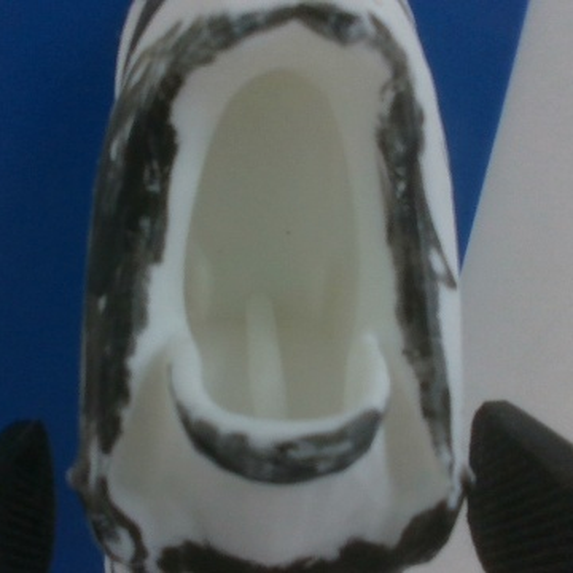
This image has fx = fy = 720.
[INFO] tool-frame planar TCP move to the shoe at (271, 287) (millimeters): 1 left, 34 up
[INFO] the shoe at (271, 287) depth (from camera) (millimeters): 99
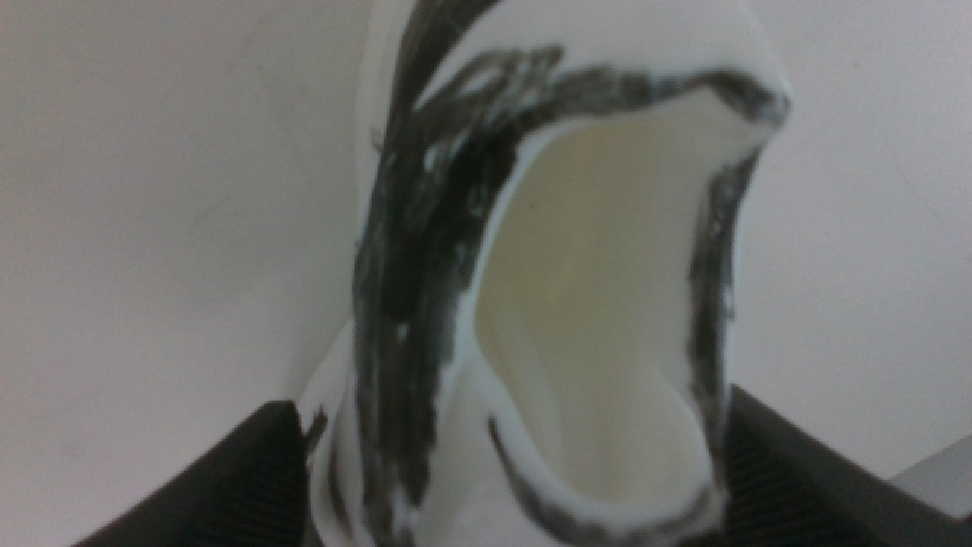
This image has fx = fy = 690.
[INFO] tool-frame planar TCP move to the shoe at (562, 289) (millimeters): 9 right, 24 up
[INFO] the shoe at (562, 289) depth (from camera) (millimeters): 120
